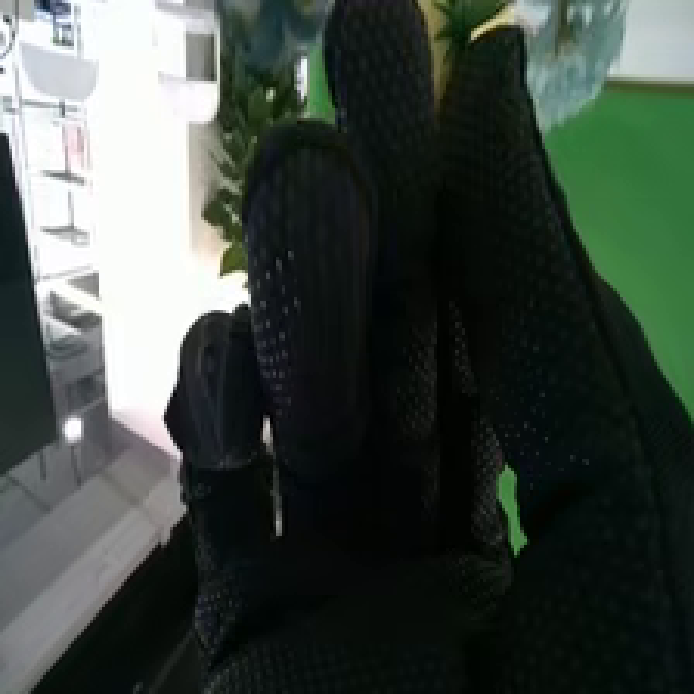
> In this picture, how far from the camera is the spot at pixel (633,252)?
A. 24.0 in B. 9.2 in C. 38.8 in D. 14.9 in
C
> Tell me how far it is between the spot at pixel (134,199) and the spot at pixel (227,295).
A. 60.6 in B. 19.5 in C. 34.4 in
C
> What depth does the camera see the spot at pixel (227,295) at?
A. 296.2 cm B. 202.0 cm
A
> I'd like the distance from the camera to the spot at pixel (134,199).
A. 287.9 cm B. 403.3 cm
A
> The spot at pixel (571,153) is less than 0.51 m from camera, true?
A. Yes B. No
B
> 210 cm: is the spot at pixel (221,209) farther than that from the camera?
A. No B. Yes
B
